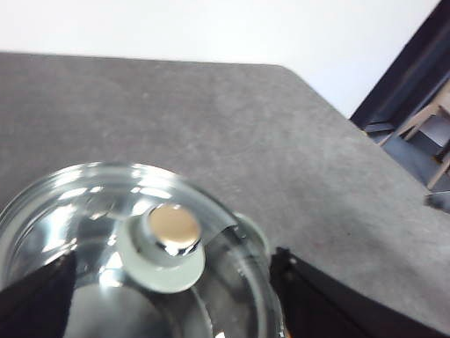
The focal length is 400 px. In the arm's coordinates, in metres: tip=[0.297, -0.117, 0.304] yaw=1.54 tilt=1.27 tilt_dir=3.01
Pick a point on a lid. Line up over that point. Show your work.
Lid: pixel (175, 308)
Going straight down, the gripper lands: below the picture
Gap right in the picture ≈ 0.081 m
Gap up in the picture ≈ 0.154 m
Picture right, in the arm's axes = (cos(yaw), sin(yaw)) = (cos(1.54), sin(1.54)) = (0.031, 1.000)
Picture up, in the arm's axes = (-sin(yaw), cos(yaw)) = (-1.000, 0.031)
Move = gap right × picture right + gap up × picture up = 0.081 × (0.031, 1.000) + 0.154 × (-1.000, 0.031) = (-0.151, 0.086) m
Target = tip + move = (0.297, -0.117) + (-0.151, 0.086) = (0.146, -0.031) m
Distance to move = √((-0.151)² + 0.086²) = 0.174 m
Lined up before moving (within 0.02 m)? 0.174 ≥ 0.02, so no
